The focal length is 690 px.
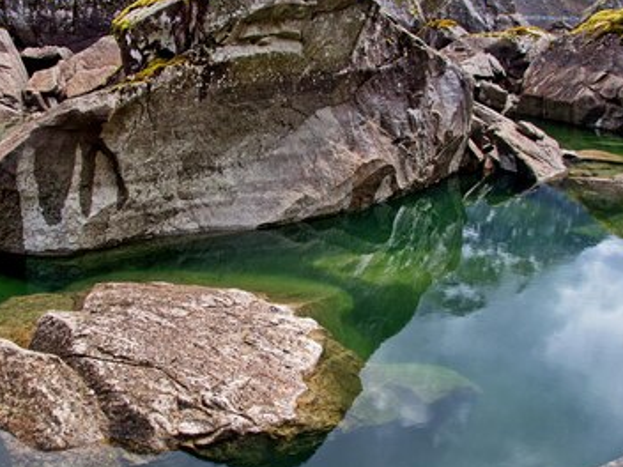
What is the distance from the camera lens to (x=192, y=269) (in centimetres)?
1229

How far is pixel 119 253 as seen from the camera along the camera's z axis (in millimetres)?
12797

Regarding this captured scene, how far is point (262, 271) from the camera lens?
12418 mm

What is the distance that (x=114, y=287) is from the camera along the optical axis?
9414 mm

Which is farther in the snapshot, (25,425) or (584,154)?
(584,154)

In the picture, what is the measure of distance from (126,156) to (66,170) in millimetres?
1149

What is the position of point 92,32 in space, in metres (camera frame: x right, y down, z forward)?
(-12.59, -11.54, 39.23)

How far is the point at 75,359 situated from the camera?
7.31 m

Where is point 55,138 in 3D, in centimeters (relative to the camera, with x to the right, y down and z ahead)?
(-462, -171, 1219)

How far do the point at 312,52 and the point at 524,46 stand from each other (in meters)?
30.2

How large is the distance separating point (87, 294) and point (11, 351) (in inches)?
98.4

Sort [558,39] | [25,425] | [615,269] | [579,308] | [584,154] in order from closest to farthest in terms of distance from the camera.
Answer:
[25,425], [579,308], [615,269], [584,154], [558,39]

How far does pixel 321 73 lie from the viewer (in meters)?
15.0

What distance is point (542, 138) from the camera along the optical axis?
23.6 metres

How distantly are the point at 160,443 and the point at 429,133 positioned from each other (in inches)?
516

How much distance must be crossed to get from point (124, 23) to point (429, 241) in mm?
7939

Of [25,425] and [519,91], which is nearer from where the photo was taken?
[25,425]

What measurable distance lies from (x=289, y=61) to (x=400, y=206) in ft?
17.0

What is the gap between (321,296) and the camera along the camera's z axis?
445 inches

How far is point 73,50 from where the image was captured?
129 ft

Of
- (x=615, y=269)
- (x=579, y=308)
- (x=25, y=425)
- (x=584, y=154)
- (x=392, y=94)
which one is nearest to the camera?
(x=25, y=425)

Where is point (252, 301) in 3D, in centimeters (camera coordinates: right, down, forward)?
(-82, 94, 935)
